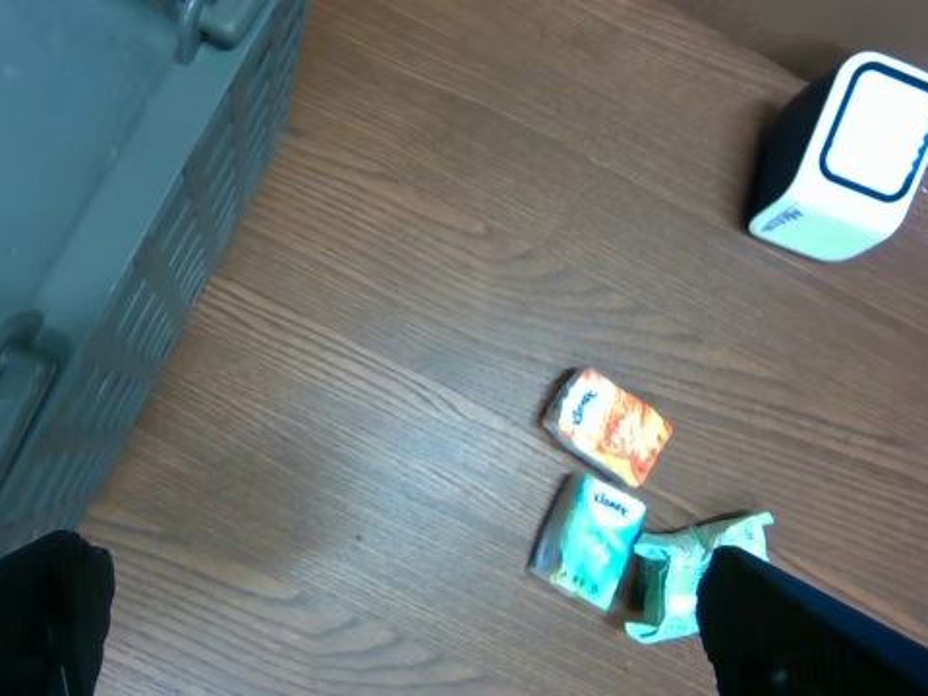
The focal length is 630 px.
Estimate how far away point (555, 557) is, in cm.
40.7
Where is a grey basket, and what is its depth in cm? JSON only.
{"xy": [26, 138], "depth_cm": 39.3}
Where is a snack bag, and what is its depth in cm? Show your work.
Pixel: (611, 428)
Edge pixels: (559, 393), (656, 459)
Apparent size = √((656 - 559)² + (459 - 393)²) = 117 px
Real size ≈ 7.9 cm
Depth = focal length × real size / apparent size = 630 × 7.9 / 117 = 42.5 cm
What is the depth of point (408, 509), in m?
0.421
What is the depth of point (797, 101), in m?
0.480
